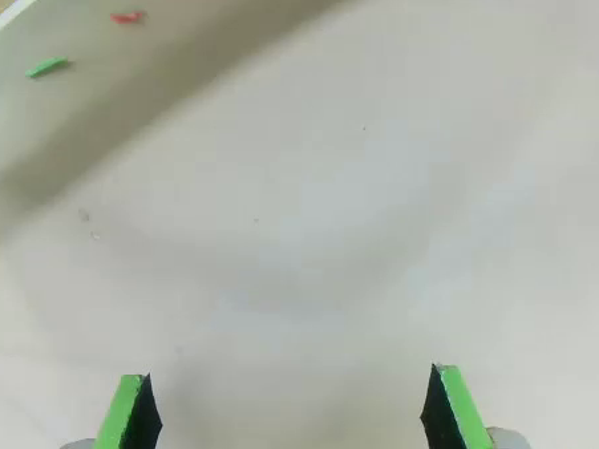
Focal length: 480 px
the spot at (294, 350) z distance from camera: 23.0 centimetres.
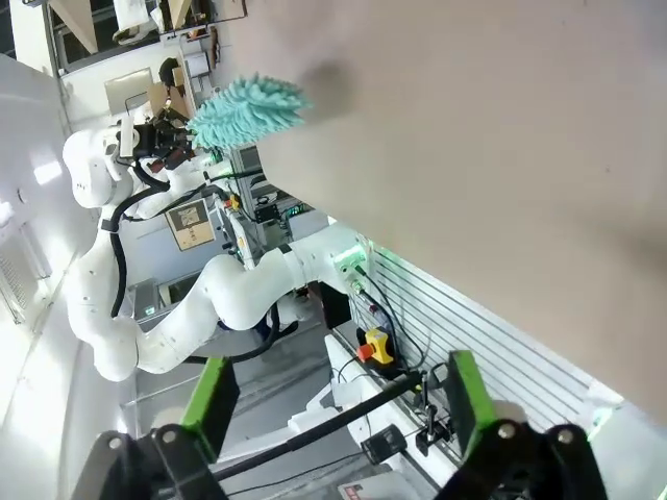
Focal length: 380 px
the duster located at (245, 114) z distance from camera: 55.0 centimetres.
